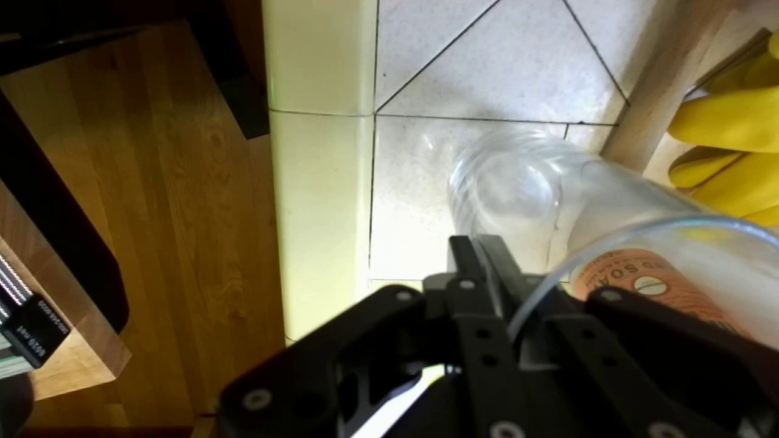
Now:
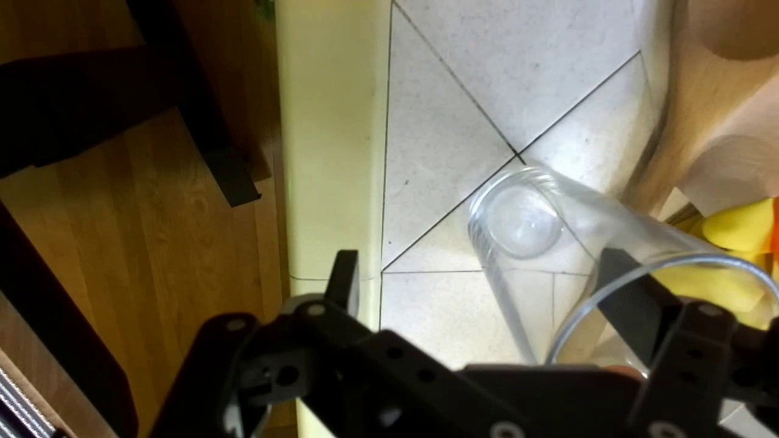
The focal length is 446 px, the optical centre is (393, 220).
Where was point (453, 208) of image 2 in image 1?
[459, 34]
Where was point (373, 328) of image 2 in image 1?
[366, 186]
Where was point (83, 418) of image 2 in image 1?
[68, 288]
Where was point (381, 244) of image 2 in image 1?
[374, 76]
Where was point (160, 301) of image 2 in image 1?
[178, 237]
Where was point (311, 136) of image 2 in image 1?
out of view
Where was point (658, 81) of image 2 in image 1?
out of view
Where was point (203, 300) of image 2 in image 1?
[220, 238]
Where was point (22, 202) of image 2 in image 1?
[43, 130]
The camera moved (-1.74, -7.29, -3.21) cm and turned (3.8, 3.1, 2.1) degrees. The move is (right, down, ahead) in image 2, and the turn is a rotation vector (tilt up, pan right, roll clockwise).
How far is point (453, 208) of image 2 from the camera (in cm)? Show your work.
Match in image 1: (459, 34)
Lens distortion: small
Without the rotation = (459, 34) rotated by (-3.8, -3.1, -2.1) degrees = (427, 67)
Parallax in y = 67 - 208 = -141 px
Pixels from centre = 67 - 220 = -153 px
Depth = (focal length × move down - pixels from centre × move ahead) / parallax = (446 × (-7.29) - (-153) × (-3.21)) / (-141) = (-3251.34 - 491.13) / (-141) = -3742.47 / (-141) = 26.5 cm
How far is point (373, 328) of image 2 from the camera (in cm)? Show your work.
Match in image 1: (366, 186)
Lens distortion: small
Without the rotation = (366, 186) rotated by (-3.8, -3.1, -2.1) degrees = (341, 217)
Parallax in y = 217 - 328 = -111 px
Pixels from centre = 217 - 220 = -3 px
Depth = (focal length × move down - pixels from centre × move ahead) / parallax = (446 × (-7.29) - (-3) × (-3.21)) / (-111) = (-3251.34 - 9.63) / (-111) = -3260.97 / (-111) = 29.4 cm
